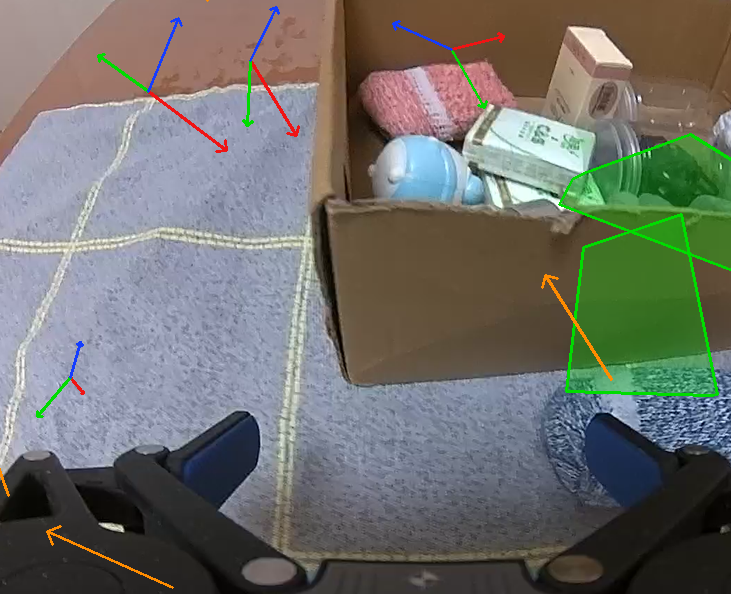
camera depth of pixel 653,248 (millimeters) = 135
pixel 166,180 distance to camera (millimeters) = 293
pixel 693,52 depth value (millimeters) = 287
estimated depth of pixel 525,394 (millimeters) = 209
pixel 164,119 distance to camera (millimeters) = 333
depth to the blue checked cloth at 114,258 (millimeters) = 259
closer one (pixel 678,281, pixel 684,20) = pixel 678,281
